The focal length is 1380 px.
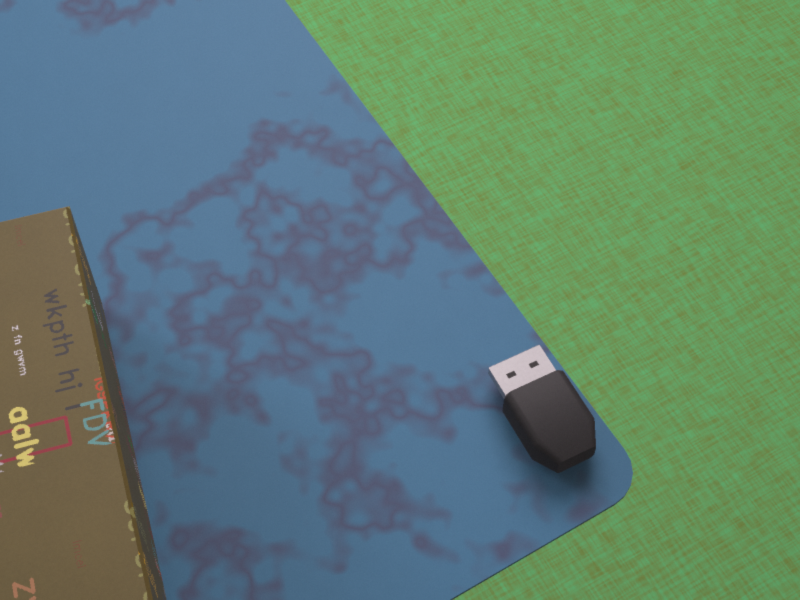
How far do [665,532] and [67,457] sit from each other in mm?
900

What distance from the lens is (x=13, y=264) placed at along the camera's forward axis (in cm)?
30.1

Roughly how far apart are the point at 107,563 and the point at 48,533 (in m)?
0.014

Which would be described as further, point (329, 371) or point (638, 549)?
point (638, 549)

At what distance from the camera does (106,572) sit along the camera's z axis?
26.3cm

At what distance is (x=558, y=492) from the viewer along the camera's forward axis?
0.320 meters

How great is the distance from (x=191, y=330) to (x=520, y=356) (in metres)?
0.082

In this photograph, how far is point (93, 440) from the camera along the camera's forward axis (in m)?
0.278

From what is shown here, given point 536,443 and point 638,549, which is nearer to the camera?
point 536,443

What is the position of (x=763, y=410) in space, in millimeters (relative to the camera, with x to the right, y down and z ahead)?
(310, 94, 1176)

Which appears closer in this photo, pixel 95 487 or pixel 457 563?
pixel 95 487

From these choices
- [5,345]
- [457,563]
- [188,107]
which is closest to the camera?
[5,345]

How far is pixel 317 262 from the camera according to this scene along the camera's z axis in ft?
1.160

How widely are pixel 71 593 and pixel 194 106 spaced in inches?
6.36

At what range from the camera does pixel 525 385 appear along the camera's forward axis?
1.063 ft

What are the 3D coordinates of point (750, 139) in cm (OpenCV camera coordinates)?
(33.8, -15.5, 133.2)

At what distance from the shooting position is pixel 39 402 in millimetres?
283

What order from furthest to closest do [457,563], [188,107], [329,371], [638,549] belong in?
1. [638,549]
2. [188,107]
3. [329,371]
4. [457,563]

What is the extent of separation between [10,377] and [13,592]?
47 millimetres

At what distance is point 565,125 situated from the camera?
1.340 meters

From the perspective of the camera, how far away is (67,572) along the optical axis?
26.3 cm

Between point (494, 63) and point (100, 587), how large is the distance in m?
1.167

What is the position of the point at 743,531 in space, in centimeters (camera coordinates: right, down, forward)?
(27.8, 18.7, 111.8)
